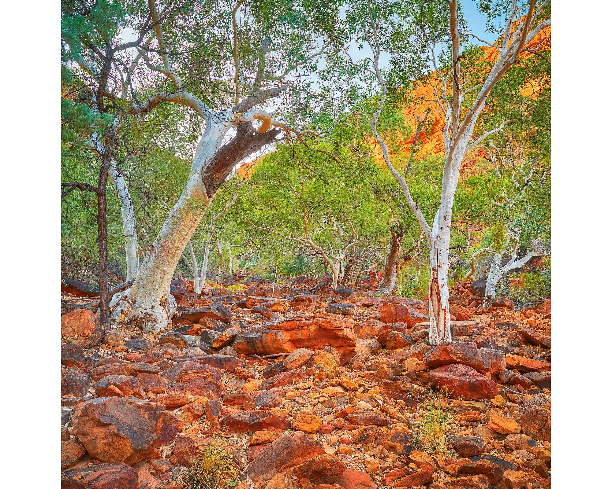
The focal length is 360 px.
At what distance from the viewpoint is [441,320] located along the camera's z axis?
15.8ft

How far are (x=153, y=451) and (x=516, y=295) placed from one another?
8880 millimetres

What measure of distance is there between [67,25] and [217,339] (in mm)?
3649

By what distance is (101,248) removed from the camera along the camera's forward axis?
460 centimetres

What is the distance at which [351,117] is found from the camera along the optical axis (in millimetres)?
9352

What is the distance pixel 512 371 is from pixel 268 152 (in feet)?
30.7

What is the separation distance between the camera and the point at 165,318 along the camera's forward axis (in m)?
6.02

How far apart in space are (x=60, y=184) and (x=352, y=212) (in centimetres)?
1161

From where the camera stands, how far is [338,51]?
6715 mm

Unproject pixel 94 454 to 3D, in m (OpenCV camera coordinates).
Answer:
(-1.14, 1.13, 1.94)

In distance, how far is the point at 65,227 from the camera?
5.13m

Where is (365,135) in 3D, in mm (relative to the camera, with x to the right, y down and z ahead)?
(1651, -3026, 10008)

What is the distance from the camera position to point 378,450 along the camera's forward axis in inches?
97.6

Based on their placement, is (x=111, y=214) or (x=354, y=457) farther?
(x=111, y=214)

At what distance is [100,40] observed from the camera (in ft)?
10.1

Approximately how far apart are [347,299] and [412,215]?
3.25 metres

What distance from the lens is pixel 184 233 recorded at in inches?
230

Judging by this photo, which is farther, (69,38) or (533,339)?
(533,339)

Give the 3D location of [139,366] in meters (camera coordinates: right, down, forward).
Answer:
(-1.62, 1.19, 3.52)

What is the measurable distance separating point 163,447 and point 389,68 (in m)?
7.19

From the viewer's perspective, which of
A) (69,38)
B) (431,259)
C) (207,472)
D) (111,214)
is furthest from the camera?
(111,214)

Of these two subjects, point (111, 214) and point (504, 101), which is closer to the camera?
point (504, 101)

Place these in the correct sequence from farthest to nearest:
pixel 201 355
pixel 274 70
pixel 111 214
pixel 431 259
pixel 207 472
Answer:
pixel 111 214, pixel 274 70, pixel 431 259, pixel 201 355, pixel 207 472
